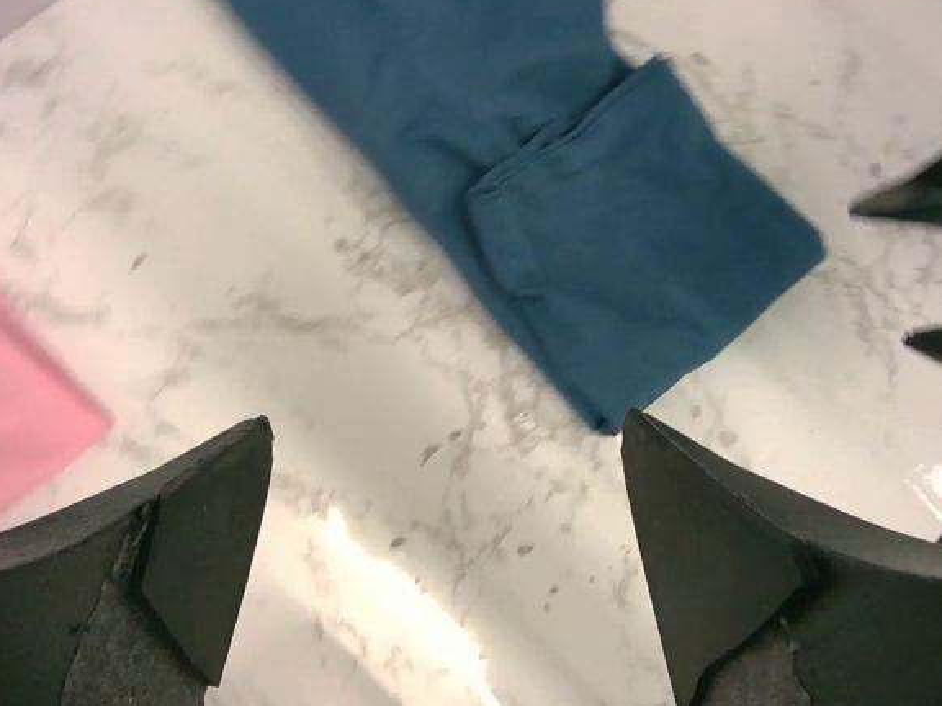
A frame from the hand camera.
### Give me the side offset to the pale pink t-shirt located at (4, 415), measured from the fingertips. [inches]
left by 10.4 inches

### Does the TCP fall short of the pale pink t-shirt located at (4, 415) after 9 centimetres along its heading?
yes

